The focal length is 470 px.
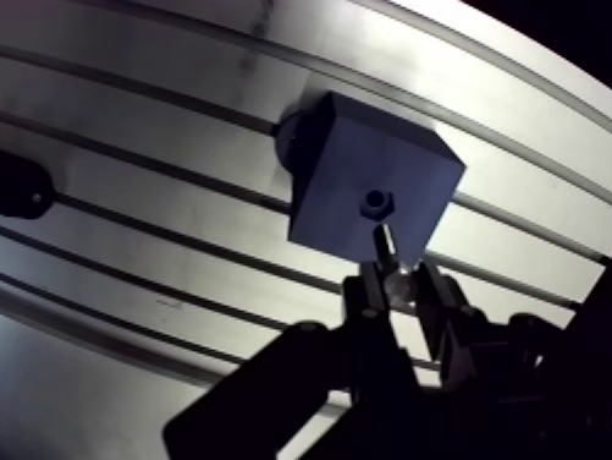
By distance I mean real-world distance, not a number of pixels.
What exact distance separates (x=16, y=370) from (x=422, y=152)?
427 mm

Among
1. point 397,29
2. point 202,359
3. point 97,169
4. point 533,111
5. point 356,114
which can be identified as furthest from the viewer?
point 202,359

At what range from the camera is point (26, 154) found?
12.10 inches

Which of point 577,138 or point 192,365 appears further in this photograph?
point 192,365

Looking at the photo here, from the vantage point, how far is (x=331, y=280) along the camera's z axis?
358 millimetres

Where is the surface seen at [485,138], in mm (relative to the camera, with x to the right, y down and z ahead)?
(125, -64, 306)

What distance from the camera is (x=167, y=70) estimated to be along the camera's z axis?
0.280 m

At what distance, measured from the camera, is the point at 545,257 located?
0.341 metres

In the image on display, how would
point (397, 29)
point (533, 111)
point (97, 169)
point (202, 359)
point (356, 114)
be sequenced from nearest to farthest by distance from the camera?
point (356, 114), point (397, 29), point (533, 111), point (97, 169), point (202, 359)

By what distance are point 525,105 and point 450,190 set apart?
0.350 feet

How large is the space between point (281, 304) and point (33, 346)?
0.242m

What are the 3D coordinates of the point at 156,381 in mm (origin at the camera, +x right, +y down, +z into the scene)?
(-133, 134, 387)

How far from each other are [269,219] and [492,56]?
0.628 feet

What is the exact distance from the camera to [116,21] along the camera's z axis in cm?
26.5

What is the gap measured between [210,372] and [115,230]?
155 millimetres

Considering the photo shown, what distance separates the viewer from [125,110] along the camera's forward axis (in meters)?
0.293

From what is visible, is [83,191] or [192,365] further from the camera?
[192,365]

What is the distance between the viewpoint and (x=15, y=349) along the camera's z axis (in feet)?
1.245

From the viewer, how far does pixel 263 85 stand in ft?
0.938

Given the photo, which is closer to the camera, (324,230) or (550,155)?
(324,230)

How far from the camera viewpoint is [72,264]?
0.350m

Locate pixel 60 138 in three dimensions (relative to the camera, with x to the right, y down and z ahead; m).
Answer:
(-0.179, -0.067, 0.305)

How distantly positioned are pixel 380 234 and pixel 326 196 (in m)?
0.051
